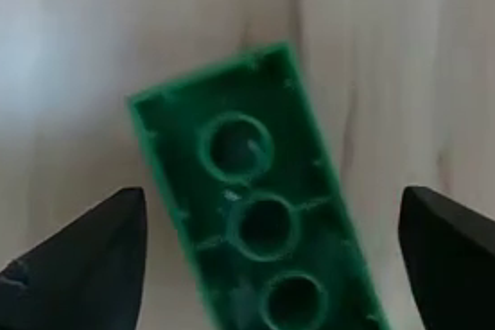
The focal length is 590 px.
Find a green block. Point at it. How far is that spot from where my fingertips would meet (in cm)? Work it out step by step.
Where the fingertips would meet: at (289, 216), depth ≈ 10.9 cm
Green block: at (225, 122), depth ≈ 11.1 cm
Forward = object depth - fingertip depth = 11.1 - 10.9 = 0.2 cm
Right of the fingertips ≈ -1.2 cm
Down from the fingertips ≈ -1.7 cm
Total distance = sqrt(forward^2 + right^2 + down^2) = sqrt(0.2^2 + (-1.2)^2 + (-1.7)^2) = 2.1 cm
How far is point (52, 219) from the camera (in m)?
0.130
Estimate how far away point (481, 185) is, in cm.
13.9
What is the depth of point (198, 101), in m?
0.113
